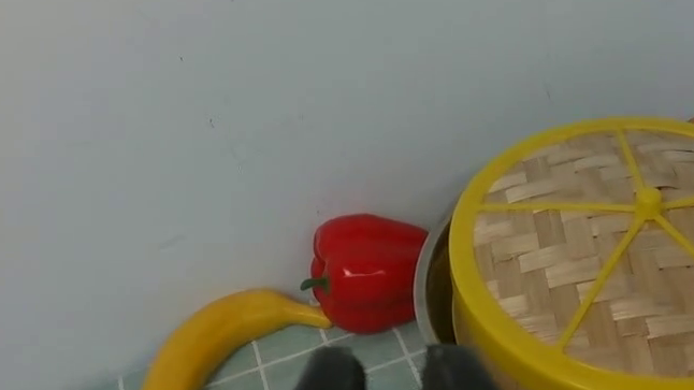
which is deeper pixel 625,388 or pixel 133,273 Answer: pixel 133,273
For pixel 132,342 and pixel 461,251, how much farther from the camera is the first? (Unit: mm) Answer: 125
quick q: pixel 149,49 farther from cam than pixel 316,242? Answer: Nope
Say the depth of pixel 284,149. (Unit: mm) Answer: 628
